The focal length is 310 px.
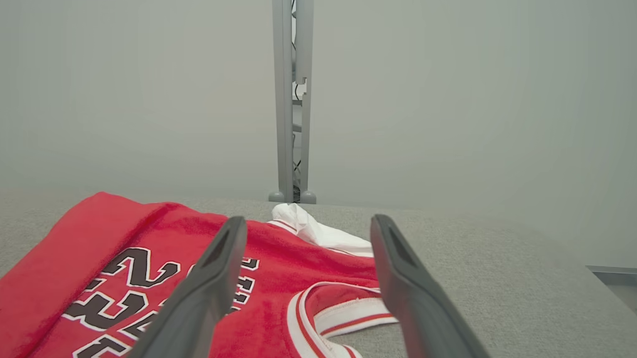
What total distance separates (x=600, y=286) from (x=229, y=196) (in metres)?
0.666

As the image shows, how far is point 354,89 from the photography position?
0.641 m

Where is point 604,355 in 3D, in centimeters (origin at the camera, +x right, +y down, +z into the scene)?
(22.0, 13.6, 23.0)

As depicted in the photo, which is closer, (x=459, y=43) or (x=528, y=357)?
(x=528, y=357)

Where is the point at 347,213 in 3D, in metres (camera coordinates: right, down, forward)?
(0.038, 0.047, 0.421)

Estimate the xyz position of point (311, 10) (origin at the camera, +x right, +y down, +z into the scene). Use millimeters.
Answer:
(-13, -309, 587)

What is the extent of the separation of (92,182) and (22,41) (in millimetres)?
320

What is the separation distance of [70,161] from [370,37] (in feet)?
2.396

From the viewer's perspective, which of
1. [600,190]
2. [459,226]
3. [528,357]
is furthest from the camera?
[600,190]

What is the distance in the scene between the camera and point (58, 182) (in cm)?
73.0

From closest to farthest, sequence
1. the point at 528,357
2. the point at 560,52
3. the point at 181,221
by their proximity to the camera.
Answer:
the point at 528,357 < the point at 181,221 < the point at 560,52

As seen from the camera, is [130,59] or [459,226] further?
[130,59]

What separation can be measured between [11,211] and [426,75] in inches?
27.57

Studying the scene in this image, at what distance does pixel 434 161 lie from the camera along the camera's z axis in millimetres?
697

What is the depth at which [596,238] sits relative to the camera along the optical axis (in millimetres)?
760

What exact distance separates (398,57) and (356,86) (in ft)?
0.306

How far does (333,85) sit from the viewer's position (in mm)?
641

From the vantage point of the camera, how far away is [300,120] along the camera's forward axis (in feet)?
2.208

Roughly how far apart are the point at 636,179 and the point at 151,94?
1.072 meters

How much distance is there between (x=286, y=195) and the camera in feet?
2.441

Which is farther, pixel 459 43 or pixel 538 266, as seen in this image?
pixel 459 43

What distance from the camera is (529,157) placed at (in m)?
0.685

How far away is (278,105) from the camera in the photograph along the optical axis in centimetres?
65.4
